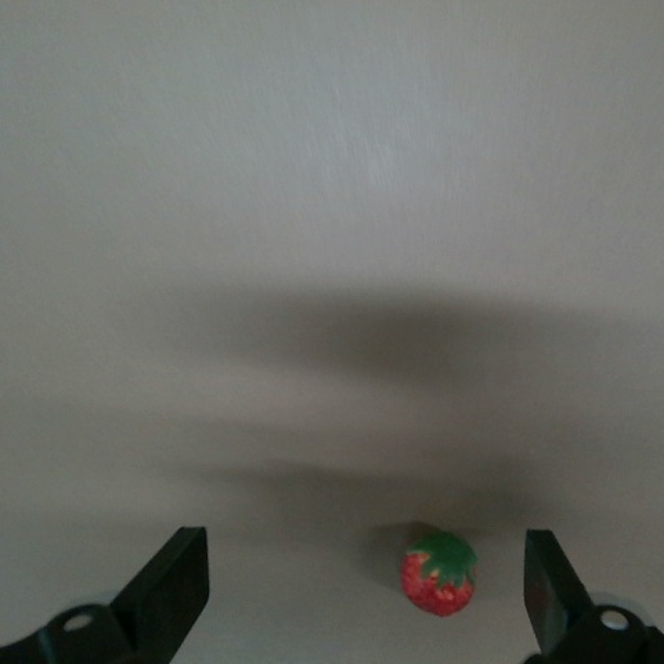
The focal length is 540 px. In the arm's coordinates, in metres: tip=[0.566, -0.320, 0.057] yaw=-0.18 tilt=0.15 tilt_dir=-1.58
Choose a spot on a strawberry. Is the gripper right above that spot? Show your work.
Strawberry: at (439, 573)
Where the gripper would land: (372, 450)
Error right in the picture ≈ 0.025 m
Error up in the picture ≈ -0.041 m
Picture right, in the arm's axes = (cos(yaw), sin(yaw)) = (cos(-0.18), sin(-0.18)) = (0.984, -0.179)
Picture up, in the arm's axes = (-sin(yaw), cos(yaw)) = (0.179, 0.984)
Move = error right × picture right + error up × picture up = 0.025 × (0.984, -0.179) + (-0.041) × (0.179, 0.984) = (0.017, -0.045) m
Goal = tip + move = (0.566, -0.320) + (0.017, -0.045) = (0.583, -0.365) m
Distance to move = √(0.017² + (-0.045)²) = 0.048 m
Lined up (within 0.02 m)? 0.048 ≥ 0.02, so no
